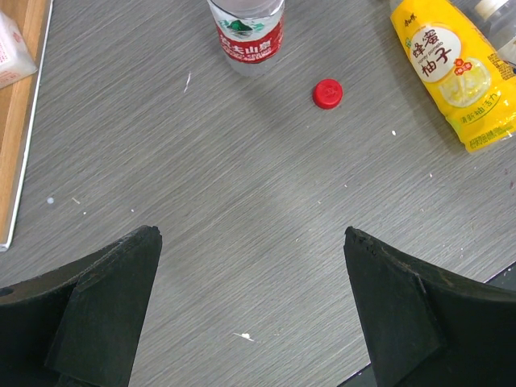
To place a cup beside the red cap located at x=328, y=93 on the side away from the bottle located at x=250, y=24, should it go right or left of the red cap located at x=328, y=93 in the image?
right

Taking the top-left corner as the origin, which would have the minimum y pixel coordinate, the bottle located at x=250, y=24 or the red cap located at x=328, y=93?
the bottle

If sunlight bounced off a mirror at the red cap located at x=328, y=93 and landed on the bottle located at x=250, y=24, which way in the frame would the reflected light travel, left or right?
left

